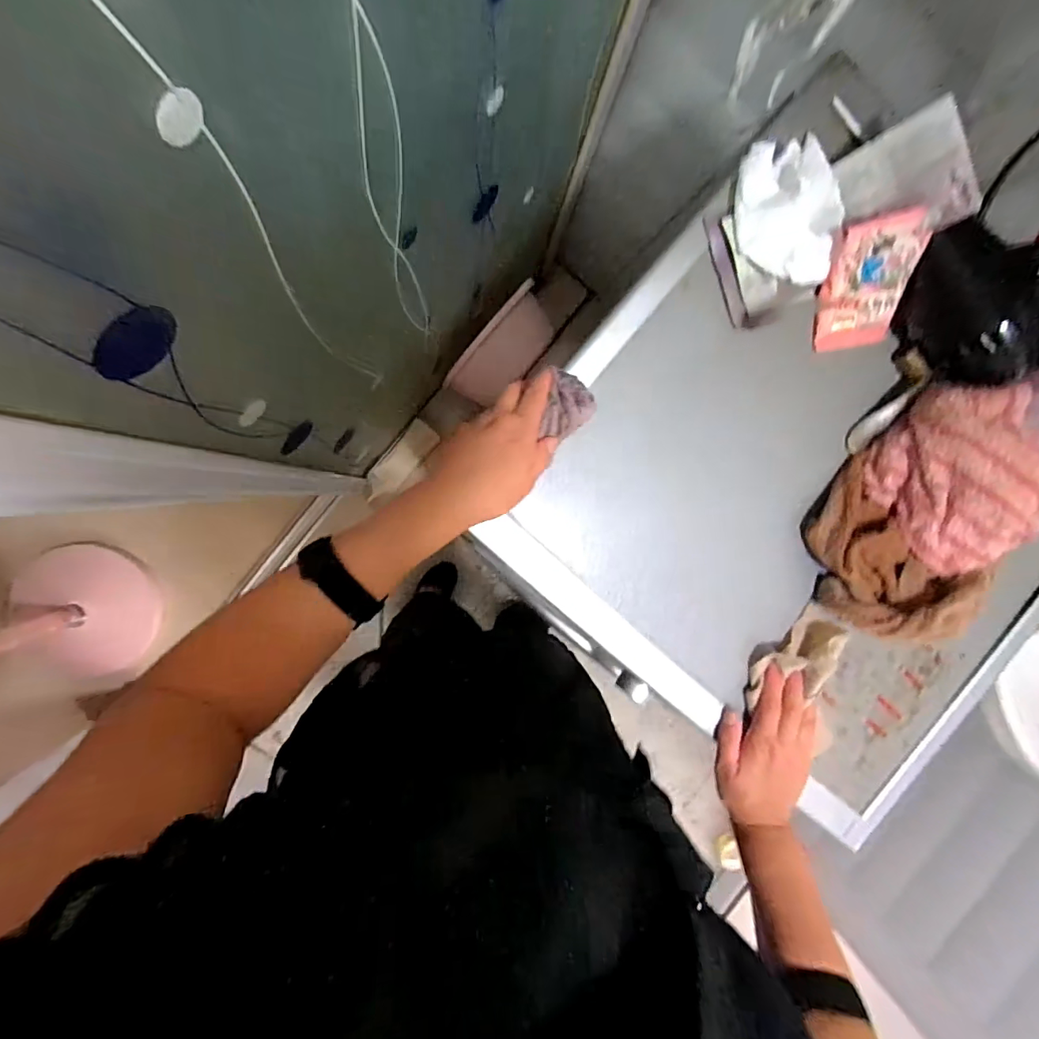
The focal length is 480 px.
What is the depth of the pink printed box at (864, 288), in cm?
43.6
